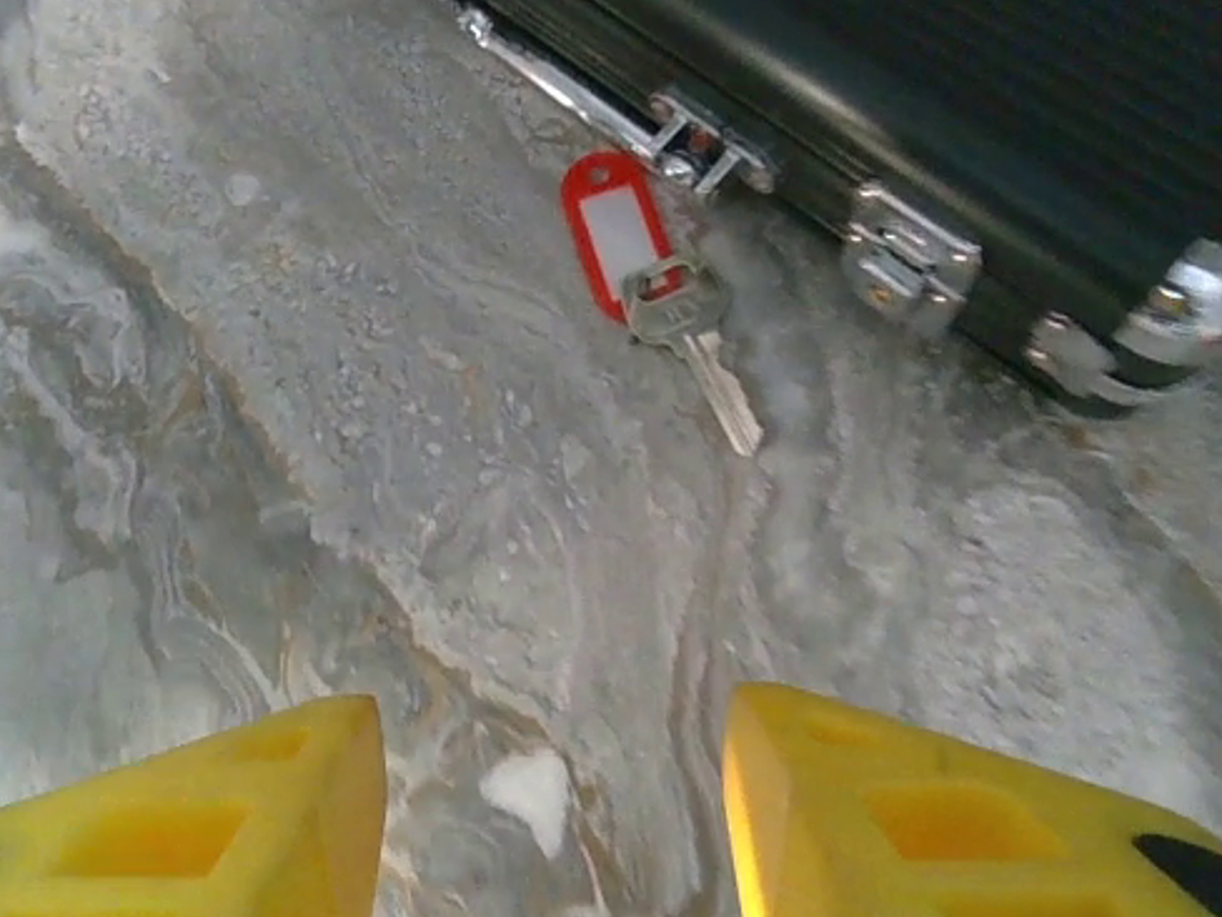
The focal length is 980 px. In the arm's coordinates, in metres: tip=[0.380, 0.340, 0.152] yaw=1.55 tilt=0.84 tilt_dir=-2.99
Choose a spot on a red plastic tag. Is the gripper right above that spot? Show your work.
Red plastic tag: pixel (634, 246)
Where the gripper would land: (667, 750)
Gap right in the image ≈ 0.000 m
Gap up in the image ≈ 0.119 m
Image right, in the arm's axes = (cos(yaw), sin(yaw)) = (cos(1.55), sin(1.55)) = (0.021, 1.000)
Image up, in the arm's axes = (-sin(yaw), cos(yaw)) = (-1.000, 0.021)
Move = gap right × image right + gap up × image up = 0.000 × (0.021, 1.000) + 0.119 × (-1.000, 0.021) = (-0.119, 0.002) m
New position = tip + move = (0.380, 0.340) + (-0.119, 0.002) = (0.261, 0.342) m
Distance to move = √((-0.119)² + 0.002²) = 0.119 m
Lined up (within 0.02 m)? 0.119 ≥ 0.02, so no
